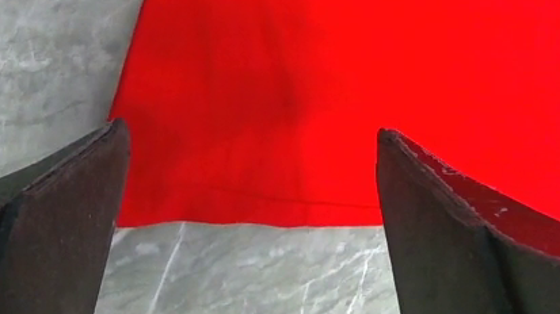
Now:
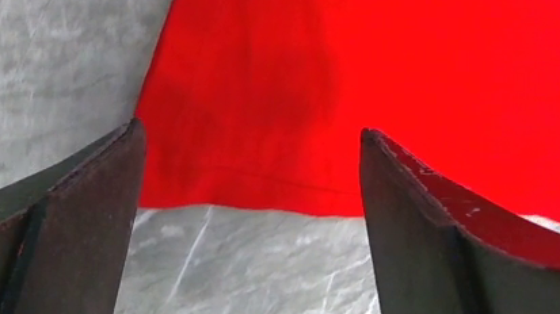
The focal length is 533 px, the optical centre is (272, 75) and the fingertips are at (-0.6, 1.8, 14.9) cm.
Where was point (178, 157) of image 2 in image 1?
[148, 177]
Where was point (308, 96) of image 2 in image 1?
[277, 112]
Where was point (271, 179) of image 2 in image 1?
[242, 193]
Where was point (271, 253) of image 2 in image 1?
[246, 266]
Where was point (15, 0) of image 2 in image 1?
out of view
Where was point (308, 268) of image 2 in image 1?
[283, 279]
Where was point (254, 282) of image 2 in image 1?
[230, 295]
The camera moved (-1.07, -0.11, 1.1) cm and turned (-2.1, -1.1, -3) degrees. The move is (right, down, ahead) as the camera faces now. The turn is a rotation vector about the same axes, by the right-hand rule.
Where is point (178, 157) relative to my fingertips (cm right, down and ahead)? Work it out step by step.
Match in image 1: (148, 177)
Lens distortion: small
Corrected for the turn = (148, 177) rotated by (2.1, 1.1, 3) degrees = (155, 150)
Parallax in x = 155 - 178 = -23 px
Pixels from centre = 155 - 272 = -117 px
Depth = (focal length * move right - pixels from centre * move ahead) / parallax = (533 * (-1.07) - (-117) * 1.1) / (-23) = (-570.31 - (-128.7)) / (-23) = -441.61 / (-23) = 19.2 cm
Right of the camera = (x - centre x) * depth / focal length = (178 - 272) * 19.2 / 533 = -3.4 cm
Down from the camera = (y - centre y) * depth / focal length = (157 - 75) * 19.2 / 533 = 3.0 cm
Offset = (right, down, depth) - fingertips = (-3.4, 3.0, 19.2) - (-0.6, 1.8, 14.9) = (-2.8, 1.2, 4.3) cm
Between the fingers? no
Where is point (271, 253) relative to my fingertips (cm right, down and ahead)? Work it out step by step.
Match in image 1: (246, 266)
Lens distortion: small
Corrected for the turn = (246, 266) rotated by (2.1, 1.1, 3) degrees = (247, 243)
Parallax in x = 247 - 271 = -24 px
Pixels from centre = 247 - 272 = -25 px
Depth = (focal length * move right - pixels from centre * move ahead) / parallax = (533 * (-1.07) - (-25) * 1.1) / (-24) = (-570.31 - (-27.5)) / (-24) = -542.81 / (-24) = 22.6 cm
Right of the camera = (x - centre x) * depth / focal length = (271 - 272) * 22.6 / 533 = 0.0 cm
Down from the camera = (y - centre y) * depth / focal length = (253 - 75) * 22.6 / 533 = 7.5 cm
Offset = (right, down, depth) - fingertips = (0.0, 7.5, 22.6) - (-0.6, 1.8, 14.9) = (0.6, 5.7, 7.7) cm
Between the fingers? no
